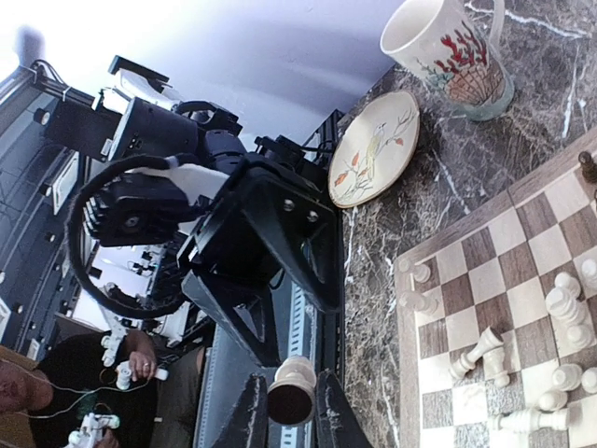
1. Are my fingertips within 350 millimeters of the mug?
Yes.
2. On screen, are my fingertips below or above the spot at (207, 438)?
Above.
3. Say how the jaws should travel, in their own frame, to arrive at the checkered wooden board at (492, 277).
Right by 159 millimeters, then down by 43 millimeters, then forward by 115 millimeters.
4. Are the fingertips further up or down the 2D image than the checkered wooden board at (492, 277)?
Down.
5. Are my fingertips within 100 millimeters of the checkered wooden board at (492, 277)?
No.
